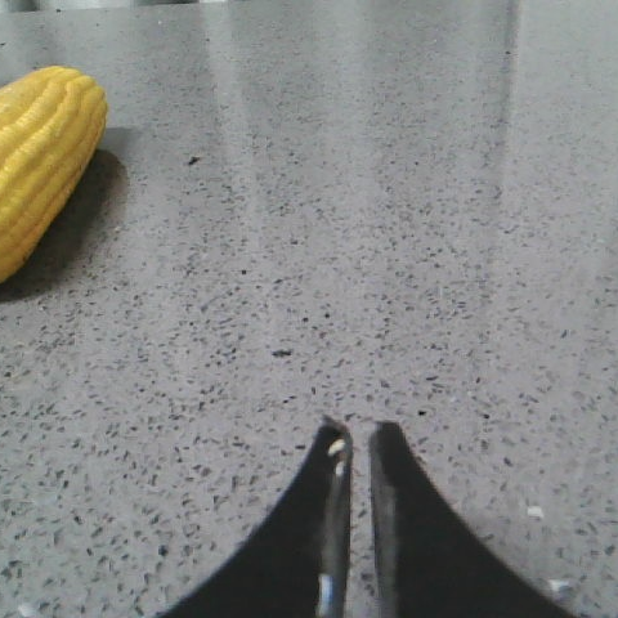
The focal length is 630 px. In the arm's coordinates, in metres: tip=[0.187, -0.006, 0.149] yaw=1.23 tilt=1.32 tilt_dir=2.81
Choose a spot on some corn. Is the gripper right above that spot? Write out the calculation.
Corn: pixel (17, 151)
Where the gripper would land: (367, 572)
Error right in the image ≈ -0.120 m
Error up in the image ≈ 0.142 m
Image right, in the arm's axes = (cos(yaw), sin(yaw)) = (cos(1.23), sin(1.23)) = (0.334, 0.942)
Image up, in the arm's axes = (-sin(yaw), cos(yaw)) = (-0.942, 0.334)
Move = error right × image right + error up × image up = -0.120 × (0.334, 0.942) + 0.142 × (-0.942, 0.334) = (-0.174, -0.066) m
Goal = tip + move = (0.187, -0.006) + (-0.174, -0.066) = (0.013, -0.072) m
Length of the move = √((-0.174)² + (-0.066)²) = 0.186 m
Lined up (within 0.02 m)? 0.186 ≥ 0.02, so no
